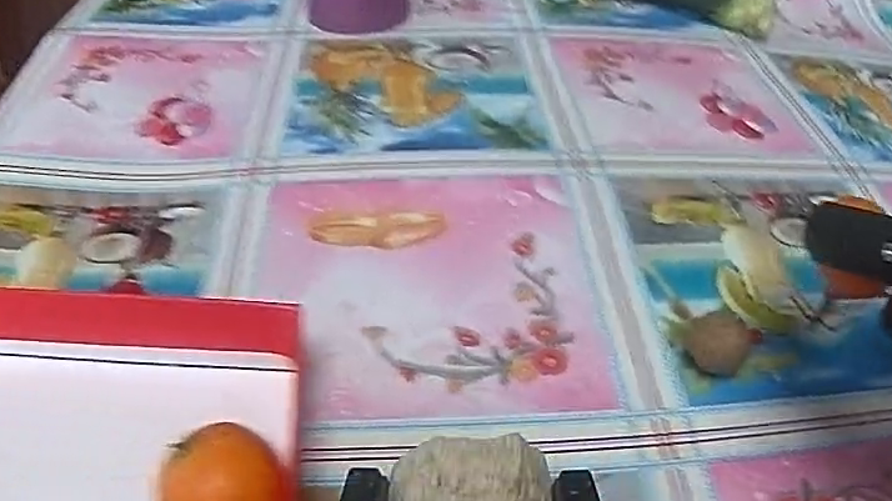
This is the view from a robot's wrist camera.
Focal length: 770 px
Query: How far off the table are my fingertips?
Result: The tool tip's height over the table is 3.1 inches.
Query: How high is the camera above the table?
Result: The lens's height over the table is 7.7 inches.
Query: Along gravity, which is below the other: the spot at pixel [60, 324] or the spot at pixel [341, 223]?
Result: The one that's lower is the spot at pixel [341, 223].
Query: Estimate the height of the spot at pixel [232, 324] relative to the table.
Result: The spot at pixel [232, 324] is 0.9 inches above the table.
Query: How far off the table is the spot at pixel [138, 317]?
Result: Relative to the table, the height of the spot at pixel [138, 317] is 1.0 inches.
